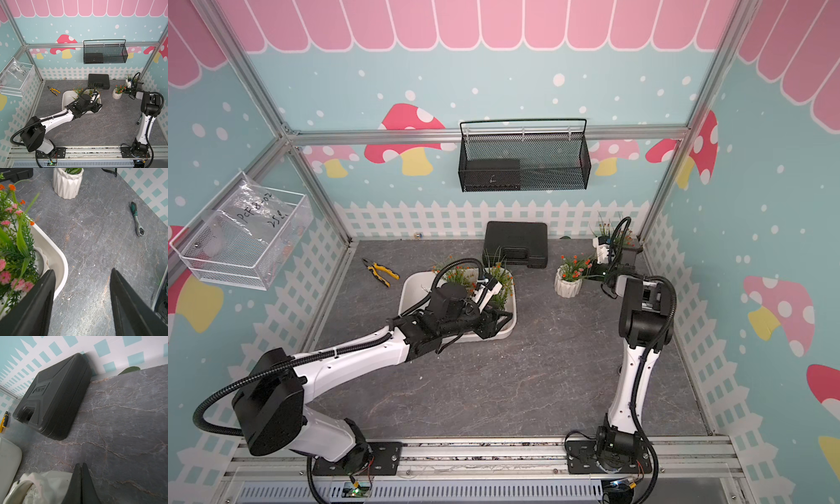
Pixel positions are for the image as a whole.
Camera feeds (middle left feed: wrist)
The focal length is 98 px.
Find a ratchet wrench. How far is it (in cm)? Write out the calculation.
Location: (136, 219)
Opposite edges: (131, 202), (141, 236)
Span in pixels = √((141 - 131)² + (236 - 202)²) = 35 px
Real span ≈ 14.9 cm
Depth = focal length · real span / span in pixels = 98 · 14.9 / 35 = 41.7 cm
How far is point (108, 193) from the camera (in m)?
0.408
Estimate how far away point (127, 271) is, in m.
0.321
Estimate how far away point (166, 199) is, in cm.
44.9
